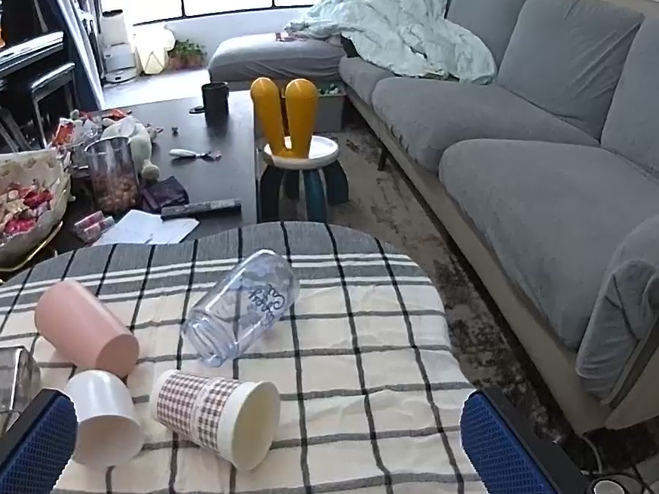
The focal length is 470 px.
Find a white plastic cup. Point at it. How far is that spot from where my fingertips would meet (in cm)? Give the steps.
Where the fingertips would meet: pixel (271, 388), depth ≈ 12.9 cm
White plastic cup: pixel (230, 417), depth ≈ 32.2 cm
Ahead = object depth - fingertip depth = 32.2 - 12.9 = 19.3 cm
Right of the fingertips ≈ -2.8 cm
Down from the fingertips ≈ 7.7 cm
Total distance = sqrt(ahead^2 + right^2 + down^2) = sqrt(19.3^2 + (-2.8)^2 + 7.7^2) = 21.0 cm
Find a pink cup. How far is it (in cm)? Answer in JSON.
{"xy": [87, 335], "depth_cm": 41.6}
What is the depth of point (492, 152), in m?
1.031
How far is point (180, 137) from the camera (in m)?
1.319
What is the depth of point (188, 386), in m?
0.358
